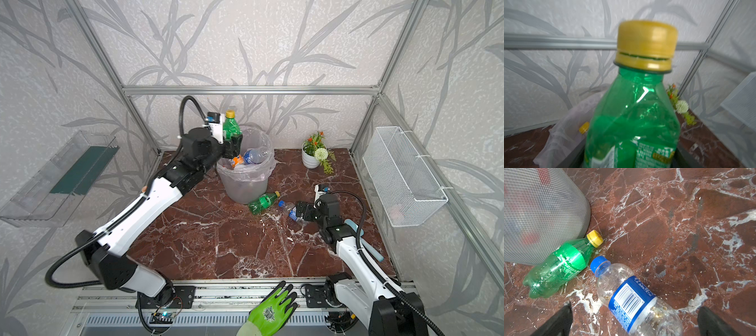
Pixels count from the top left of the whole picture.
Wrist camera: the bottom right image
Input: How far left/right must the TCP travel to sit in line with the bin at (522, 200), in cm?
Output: Something like 16.6 cm to the left.
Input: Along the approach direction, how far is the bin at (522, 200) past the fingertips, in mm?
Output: Approx. 141 mm.
